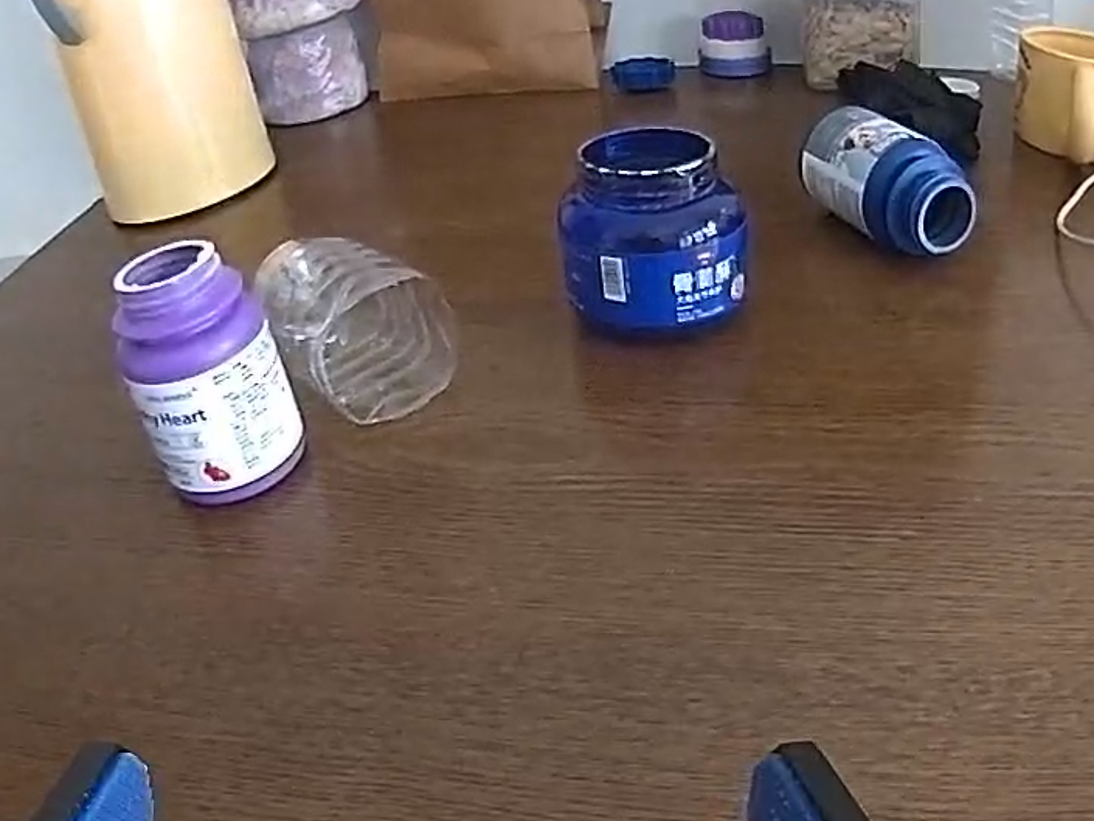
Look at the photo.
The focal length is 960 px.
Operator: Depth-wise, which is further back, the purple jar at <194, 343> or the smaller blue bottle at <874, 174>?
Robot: The smaller blue bottle.
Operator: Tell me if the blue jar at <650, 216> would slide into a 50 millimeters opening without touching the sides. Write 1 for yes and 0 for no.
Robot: 0
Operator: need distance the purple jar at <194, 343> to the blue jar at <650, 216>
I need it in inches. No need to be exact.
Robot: ~8 inches.
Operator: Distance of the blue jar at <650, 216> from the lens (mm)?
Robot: ~391 millimeters.
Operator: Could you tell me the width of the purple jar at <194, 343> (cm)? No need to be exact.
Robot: ~6 centimeters.
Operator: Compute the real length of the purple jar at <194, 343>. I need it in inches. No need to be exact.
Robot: ~4 inches.
